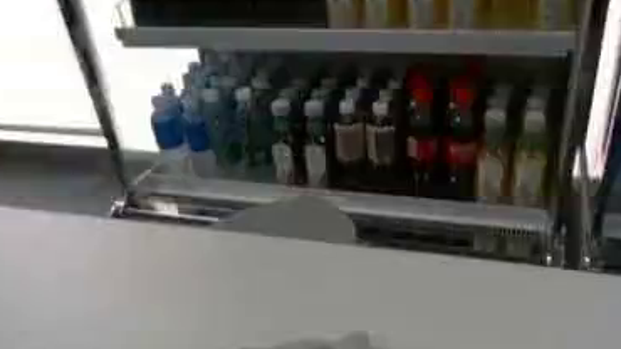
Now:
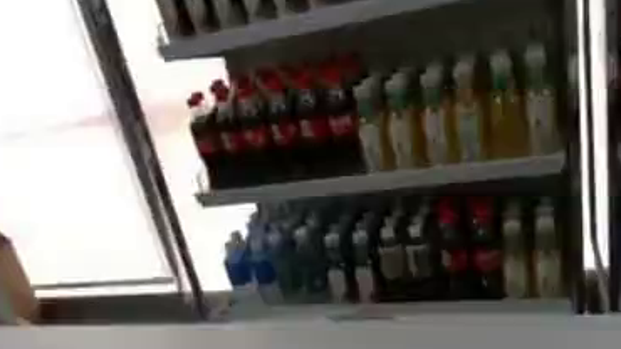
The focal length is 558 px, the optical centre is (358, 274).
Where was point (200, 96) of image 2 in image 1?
out of view
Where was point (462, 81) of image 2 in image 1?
out of view
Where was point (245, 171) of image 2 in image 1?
[177, 5]
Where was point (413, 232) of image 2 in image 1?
[378, 110]
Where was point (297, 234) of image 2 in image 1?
[240, 95]
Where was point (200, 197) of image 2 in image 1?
[122, 32]
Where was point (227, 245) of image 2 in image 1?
[156, 99]
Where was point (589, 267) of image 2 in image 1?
[577, 175]
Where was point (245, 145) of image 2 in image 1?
out of view
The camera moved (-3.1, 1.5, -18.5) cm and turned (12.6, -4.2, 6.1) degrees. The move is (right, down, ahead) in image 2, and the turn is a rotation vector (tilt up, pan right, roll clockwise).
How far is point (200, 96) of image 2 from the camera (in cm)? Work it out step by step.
Match in image 1: out of view, so can't triangulate
Estimated depth ≈ 140.3 cm
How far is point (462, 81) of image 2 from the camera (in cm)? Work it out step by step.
Match in image 1: out of view, so can't triangulate
Estimated depth ≈ 113.9 cm
